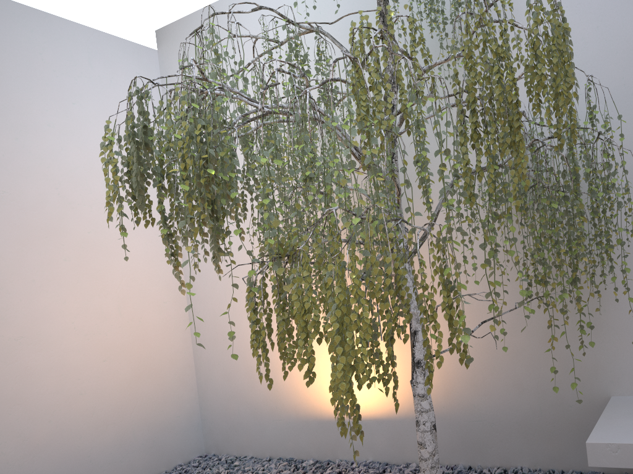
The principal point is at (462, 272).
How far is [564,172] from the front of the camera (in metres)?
2.15

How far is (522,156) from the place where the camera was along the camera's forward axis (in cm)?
177

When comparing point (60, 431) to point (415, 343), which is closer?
point (415, 343)

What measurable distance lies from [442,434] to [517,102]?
2.17m

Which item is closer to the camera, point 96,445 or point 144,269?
point 96,445

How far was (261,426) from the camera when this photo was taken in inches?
152

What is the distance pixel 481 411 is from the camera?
3.10 metres

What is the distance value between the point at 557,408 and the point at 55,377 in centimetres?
309

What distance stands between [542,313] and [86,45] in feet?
12.0

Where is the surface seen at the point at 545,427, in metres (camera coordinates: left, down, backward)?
(-0.48, 0.88, -2.94)

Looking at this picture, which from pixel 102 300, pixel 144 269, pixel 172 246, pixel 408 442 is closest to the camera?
pixel 172 246

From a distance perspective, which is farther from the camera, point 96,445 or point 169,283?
point 169,283

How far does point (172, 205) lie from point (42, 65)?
2300mm

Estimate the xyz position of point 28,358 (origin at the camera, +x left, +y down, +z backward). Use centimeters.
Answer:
(260, 52, -313)

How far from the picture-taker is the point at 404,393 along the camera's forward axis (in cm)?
332

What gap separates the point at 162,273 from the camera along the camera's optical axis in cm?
395

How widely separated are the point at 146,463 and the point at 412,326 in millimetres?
2496

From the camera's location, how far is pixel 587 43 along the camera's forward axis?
273 cm

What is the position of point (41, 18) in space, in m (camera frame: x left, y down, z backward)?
(2.77, -1.65, -3.38)

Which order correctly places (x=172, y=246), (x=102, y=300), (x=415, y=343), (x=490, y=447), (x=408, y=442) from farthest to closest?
(x=102, y=300)
(x=408, y=442)
(x=490, y=447)
(x=415, y=343)
(x=172, y=246)

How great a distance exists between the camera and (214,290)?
13.1 ft

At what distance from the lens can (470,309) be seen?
309cm

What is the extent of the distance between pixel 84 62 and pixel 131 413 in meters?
2.47
